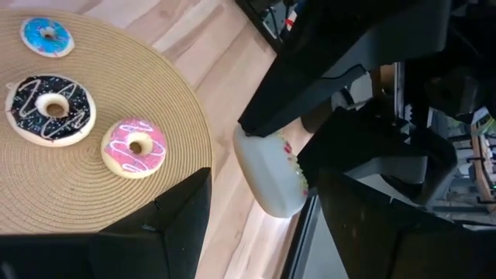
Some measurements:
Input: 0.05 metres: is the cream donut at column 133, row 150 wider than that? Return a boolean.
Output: True
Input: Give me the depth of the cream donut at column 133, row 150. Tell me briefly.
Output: Close to 0.335 metres.
